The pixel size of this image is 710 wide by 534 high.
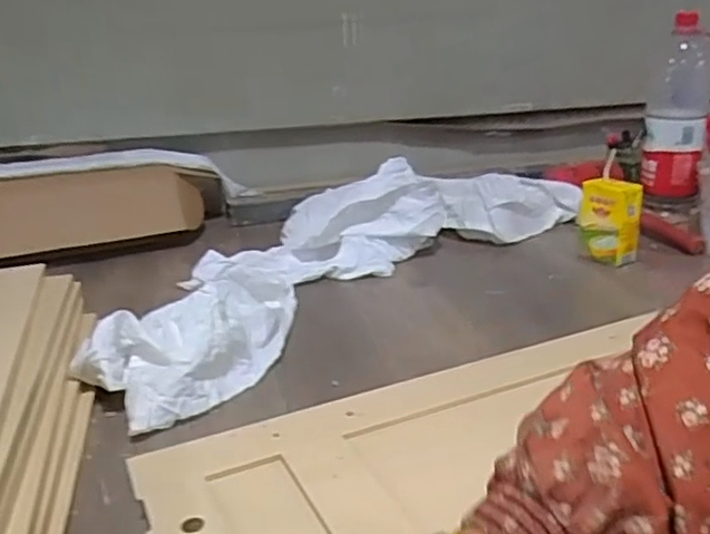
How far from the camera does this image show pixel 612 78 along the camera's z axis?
1.53 m

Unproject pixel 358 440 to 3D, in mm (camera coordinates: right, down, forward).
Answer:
(3, 135, 551)

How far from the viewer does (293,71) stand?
1.30 metres

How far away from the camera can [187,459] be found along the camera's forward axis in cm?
53.5

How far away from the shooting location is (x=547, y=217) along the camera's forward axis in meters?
1.09

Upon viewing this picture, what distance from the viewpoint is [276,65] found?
1.28m

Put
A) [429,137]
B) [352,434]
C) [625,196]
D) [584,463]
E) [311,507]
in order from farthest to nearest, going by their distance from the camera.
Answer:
[429,137] → [625,196] → [352,434] → [311,507] → [584,463]

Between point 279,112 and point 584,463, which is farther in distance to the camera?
point 279,112

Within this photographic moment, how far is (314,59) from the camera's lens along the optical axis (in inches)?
49.52

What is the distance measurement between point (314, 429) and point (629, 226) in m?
0.55

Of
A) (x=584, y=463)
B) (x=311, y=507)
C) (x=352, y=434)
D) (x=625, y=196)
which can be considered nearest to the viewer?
(x=584, y=463)

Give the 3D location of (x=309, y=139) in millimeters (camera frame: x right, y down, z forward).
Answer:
(-96, -267, 1456)

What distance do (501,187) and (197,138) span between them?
2.072 ft

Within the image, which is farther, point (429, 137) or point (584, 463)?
point (429, 137)

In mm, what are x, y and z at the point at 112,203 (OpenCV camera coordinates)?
(-378, -100, 1093)

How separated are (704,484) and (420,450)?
28.6 centimetres

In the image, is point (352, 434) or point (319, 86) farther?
point (319, 86)

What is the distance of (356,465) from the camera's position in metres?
0.53

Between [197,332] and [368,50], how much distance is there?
0.81 metres

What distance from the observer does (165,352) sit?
0.66 meters

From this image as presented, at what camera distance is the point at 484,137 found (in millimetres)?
1501

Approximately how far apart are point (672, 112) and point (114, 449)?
88.9cm

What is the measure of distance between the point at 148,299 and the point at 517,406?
1.854 ft
